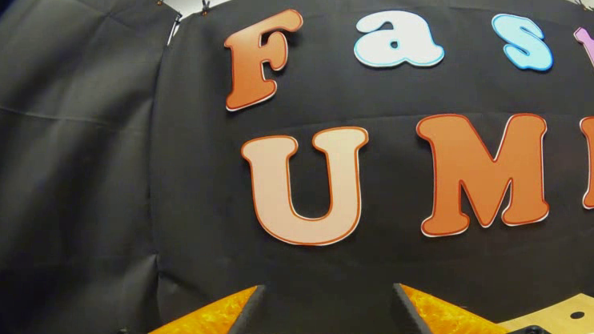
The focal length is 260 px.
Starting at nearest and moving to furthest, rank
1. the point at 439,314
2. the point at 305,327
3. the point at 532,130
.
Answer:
the point at 439,314, the point at 532,130, the point at 305,327

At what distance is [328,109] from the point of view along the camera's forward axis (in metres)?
0.580

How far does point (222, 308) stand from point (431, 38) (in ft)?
2.226

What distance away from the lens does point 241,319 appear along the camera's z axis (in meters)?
0.104

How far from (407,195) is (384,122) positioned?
7.60 inches

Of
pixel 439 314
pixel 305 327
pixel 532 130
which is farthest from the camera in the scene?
pixel 305 327

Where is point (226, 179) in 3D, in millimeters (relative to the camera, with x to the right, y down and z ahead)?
(-189, 38, 669)

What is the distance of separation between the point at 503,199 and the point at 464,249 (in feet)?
0.545

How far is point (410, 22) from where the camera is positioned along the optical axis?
50.2 cm

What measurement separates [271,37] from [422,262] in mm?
770

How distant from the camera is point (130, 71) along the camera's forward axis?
664 millimetres

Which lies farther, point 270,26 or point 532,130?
point 270,26

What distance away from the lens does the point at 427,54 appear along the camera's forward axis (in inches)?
19.18

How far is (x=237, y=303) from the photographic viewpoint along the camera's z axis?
121 mm

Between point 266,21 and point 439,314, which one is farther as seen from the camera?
point 266,21

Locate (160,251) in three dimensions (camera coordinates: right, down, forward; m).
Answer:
(-0.442, 0.293, 0.692)

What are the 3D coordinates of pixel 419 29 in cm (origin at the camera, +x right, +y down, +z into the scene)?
(28.8, -39.3, 49.3)

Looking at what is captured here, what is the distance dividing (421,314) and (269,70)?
2.198 ft

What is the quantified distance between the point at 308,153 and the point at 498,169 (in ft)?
1.453

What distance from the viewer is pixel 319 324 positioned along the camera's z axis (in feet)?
1.981

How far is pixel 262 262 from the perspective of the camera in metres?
0.638

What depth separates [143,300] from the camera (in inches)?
22.60
